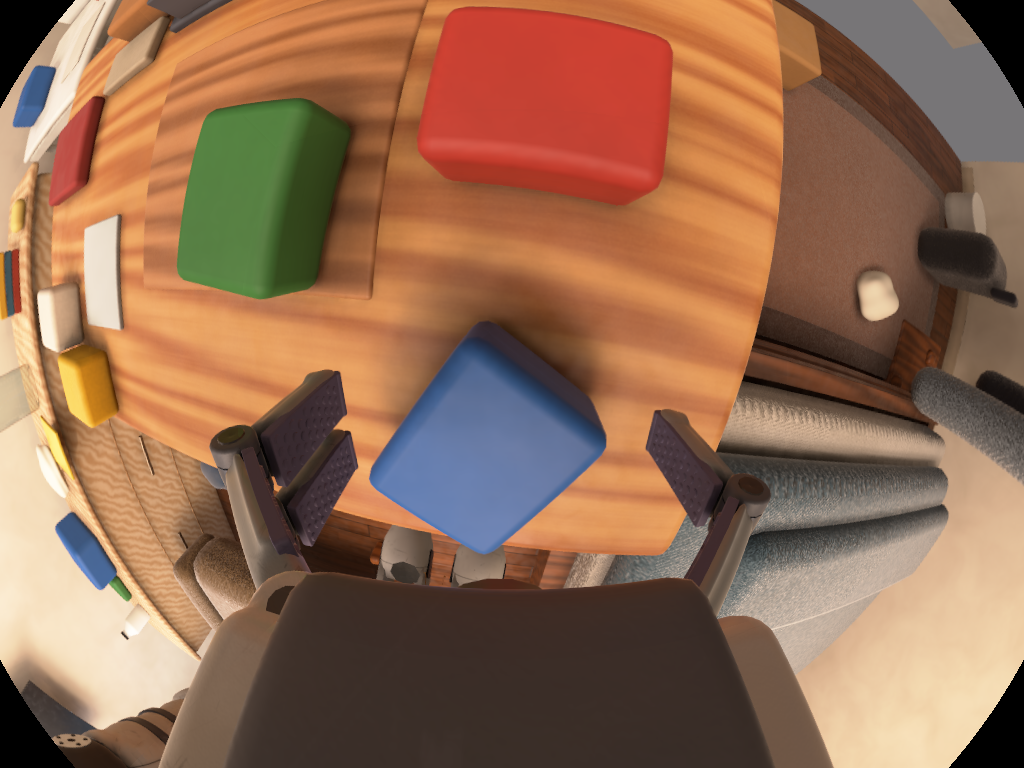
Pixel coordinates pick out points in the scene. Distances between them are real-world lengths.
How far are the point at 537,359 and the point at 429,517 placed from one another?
0.353ft

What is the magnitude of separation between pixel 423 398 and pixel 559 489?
0.270ft

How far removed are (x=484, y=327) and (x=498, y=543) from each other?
122 mm

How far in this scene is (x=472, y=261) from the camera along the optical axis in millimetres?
193

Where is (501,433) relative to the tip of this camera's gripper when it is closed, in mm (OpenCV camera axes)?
(0, 6, 31)

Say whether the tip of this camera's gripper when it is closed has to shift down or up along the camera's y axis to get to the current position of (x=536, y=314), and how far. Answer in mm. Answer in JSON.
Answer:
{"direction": "up", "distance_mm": 57}

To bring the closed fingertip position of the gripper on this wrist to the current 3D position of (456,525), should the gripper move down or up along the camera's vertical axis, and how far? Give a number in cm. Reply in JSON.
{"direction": "down", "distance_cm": 6.3}

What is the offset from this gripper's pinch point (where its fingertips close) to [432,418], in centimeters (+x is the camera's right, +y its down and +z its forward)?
(-3.3, 0.0, 3.0)

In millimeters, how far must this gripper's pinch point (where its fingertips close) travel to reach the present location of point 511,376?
30

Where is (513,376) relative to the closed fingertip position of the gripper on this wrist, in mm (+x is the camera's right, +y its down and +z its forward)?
(5, -20, 23)

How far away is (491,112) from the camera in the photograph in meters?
0.113

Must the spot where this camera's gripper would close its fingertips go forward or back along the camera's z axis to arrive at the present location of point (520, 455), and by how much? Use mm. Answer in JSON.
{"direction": "forward", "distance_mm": 34}

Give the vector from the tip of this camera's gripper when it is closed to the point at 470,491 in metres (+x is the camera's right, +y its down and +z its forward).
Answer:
(-0.017, 0.039, 0.043)

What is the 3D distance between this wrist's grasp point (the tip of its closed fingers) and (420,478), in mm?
68

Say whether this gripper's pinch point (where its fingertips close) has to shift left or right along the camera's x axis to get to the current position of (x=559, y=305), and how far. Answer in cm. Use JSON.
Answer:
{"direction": "right", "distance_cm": 3.2}

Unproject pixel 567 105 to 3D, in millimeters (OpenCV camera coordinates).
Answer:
(23, -114, 110)

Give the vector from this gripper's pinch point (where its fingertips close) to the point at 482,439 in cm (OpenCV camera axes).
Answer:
(-0.9, 1.0, 3.2)

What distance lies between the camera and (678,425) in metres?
0.117

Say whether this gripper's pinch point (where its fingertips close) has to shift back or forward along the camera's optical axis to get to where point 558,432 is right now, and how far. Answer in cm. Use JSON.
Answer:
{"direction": "forward", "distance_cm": 2.9}

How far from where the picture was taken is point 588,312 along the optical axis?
200 millimetres
